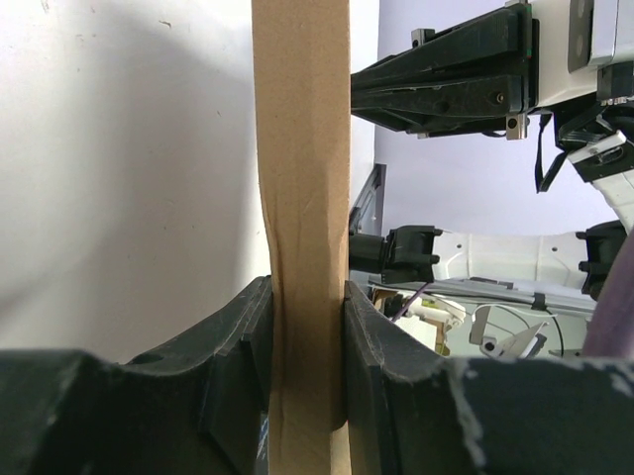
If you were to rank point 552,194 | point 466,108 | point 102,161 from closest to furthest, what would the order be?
point 102,161
point 466,108
point 552,194

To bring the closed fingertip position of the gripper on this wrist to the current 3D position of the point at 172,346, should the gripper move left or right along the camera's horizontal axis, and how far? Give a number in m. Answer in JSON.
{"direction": "left", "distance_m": 0.026}

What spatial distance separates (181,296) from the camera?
236 mm

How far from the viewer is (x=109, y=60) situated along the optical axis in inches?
6.42

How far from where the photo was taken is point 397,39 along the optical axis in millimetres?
722

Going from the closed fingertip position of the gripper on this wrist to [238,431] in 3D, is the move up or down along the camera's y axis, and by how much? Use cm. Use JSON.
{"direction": "down", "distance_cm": 2.2}

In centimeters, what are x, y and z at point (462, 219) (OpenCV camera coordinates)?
(31.4, -4.9, 86.4)

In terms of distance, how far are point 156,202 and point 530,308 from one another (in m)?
0.925

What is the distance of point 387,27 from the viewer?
716mm

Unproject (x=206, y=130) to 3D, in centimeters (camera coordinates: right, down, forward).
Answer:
(-7.0, -6.8, 23.6)

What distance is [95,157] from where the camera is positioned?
0.163 m

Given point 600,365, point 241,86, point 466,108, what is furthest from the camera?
point 241,86

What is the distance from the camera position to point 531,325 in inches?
36.12

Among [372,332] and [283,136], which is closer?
[372,332]

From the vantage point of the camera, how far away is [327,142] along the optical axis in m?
0.115

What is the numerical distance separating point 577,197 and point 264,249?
2.302ft

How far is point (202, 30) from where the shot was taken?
219 mm

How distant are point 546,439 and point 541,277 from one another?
56.4 cm

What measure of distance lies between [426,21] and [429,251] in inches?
17.02

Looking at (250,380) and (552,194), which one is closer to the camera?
(250,380)

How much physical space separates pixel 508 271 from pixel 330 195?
0.493 m

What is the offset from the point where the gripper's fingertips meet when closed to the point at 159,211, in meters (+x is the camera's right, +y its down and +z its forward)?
(-0.082, -0.032, 0.057)

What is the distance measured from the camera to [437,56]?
241 mm

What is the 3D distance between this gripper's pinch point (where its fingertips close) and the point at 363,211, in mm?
631

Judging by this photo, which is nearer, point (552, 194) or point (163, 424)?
point (163, 424)

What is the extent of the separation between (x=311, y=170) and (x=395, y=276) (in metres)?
0.494

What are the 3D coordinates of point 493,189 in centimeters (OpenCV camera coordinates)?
(36.1, -10.9, 80.8)
